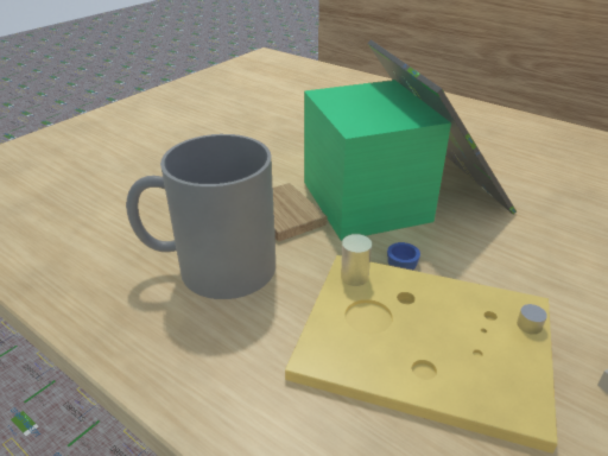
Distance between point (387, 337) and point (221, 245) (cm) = 15
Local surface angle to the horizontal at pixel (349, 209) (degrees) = 90
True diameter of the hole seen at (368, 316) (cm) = 4
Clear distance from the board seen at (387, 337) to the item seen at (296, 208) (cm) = 6
